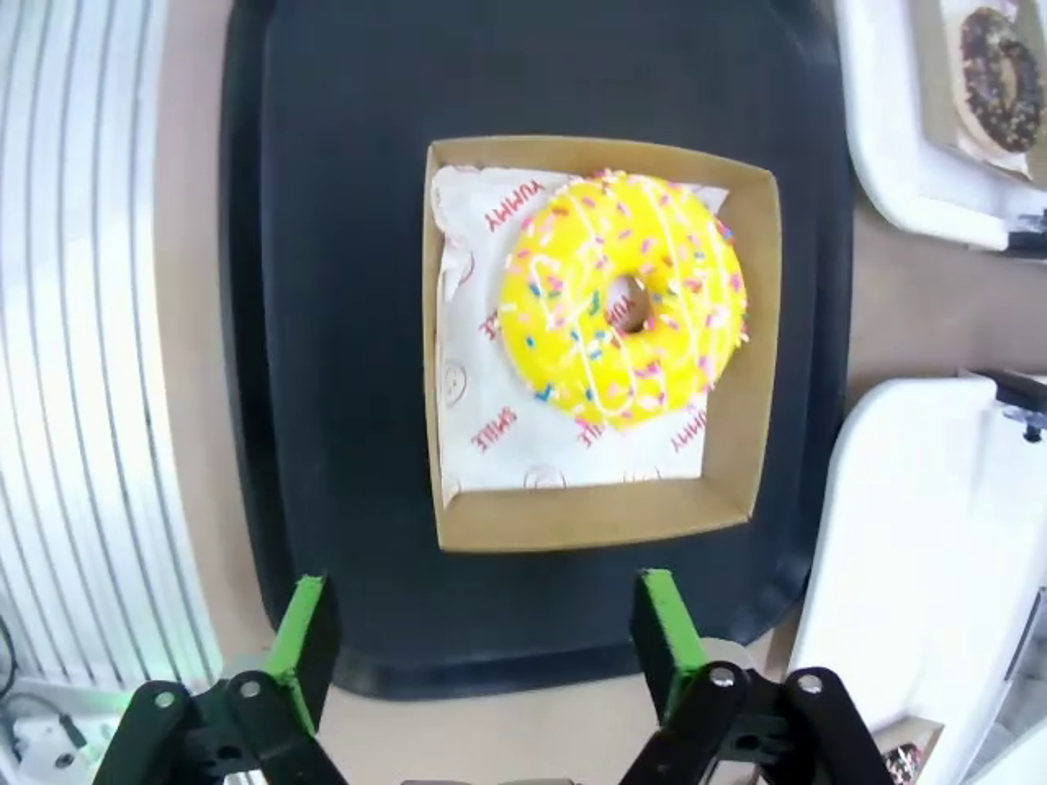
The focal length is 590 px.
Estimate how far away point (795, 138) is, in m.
0.24
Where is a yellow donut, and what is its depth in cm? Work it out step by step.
Position in the image: (615, 224)
Endpoints: (583, 181), (657, 415)
Span in the image = √((657 − 583)² + (415 − 181)²) = 245 px
True span ≈ 8.8 cm
Distance from the camera = focal length × true span ÷ span in the image = 590 × 8.8 ÷ 245 = 21.2 cm
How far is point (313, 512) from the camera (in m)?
0.23
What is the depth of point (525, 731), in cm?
27.8
